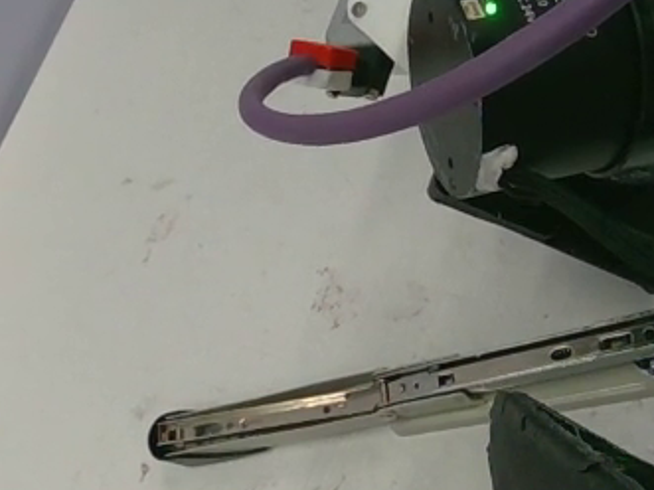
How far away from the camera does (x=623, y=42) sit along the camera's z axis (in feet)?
0.716

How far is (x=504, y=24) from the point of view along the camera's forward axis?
21.5cm

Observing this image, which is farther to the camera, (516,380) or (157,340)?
(157,340)

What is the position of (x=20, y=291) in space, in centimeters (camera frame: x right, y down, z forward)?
(-22.3, 3.4, 60.8)

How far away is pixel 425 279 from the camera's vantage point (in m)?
0.458

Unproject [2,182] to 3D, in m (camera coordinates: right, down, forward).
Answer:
(-0.257, -0.049, 0.666)

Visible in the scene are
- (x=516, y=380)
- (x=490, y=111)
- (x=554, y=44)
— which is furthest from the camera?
(x=516, y=380)

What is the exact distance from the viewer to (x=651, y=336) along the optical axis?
1.214 feet

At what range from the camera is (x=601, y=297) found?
16.19 inches

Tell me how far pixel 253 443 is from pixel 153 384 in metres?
0.098

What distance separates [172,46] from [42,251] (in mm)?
177

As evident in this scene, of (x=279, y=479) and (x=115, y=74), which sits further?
(x=115, y=74)

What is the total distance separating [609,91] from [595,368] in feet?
0.616

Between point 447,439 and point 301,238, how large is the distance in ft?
0.500

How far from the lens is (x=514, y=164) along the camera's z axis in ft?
0.751

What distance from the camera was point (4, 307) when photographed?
61.1 cm

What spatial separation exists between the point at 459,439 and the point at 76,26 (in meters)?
0.472

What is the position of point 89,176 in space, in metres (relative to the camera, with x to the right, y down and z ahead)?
(-0.174, -0.049, 0.620)

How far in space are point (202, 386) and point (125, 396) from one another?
59 mm

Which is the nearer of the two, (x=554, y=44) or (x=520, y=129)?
(x=554, y=44)

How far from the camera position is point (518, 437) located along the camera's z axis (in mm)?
133

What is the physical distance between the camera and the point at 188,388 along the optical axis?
50.4cm

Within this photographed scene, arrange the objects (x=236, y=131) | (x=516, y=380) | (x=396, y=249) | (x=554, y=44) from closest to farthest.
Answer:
1. (x=554, y=44)
2. (x=516, y=380)
3. (x=396, y=249)
4. (x=236, y=131)
